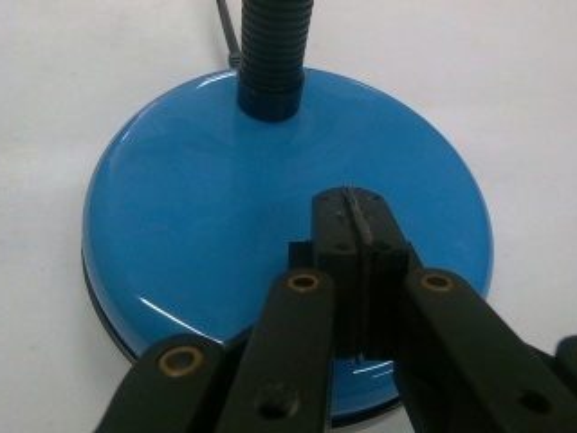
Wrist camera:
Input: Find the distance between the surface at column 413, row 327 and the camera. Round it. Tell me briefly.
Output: The depth is 7 centimeters.
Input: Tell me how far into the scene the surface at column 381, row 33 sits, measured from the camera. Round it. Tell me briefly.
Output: Close to 24 centimeters.
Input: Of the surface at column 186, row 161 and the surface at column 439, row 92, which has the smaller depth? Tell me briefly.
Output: Pretty sure it's the surface at column 186, row 161.
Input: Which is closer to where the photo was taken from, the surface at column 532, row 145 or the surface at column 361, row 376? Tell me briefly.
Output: It looks like the surface at column 361, row 376 is nearer.
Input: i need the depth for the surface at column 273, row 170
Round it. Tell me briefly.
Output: Somewhere near 13 centimeters.
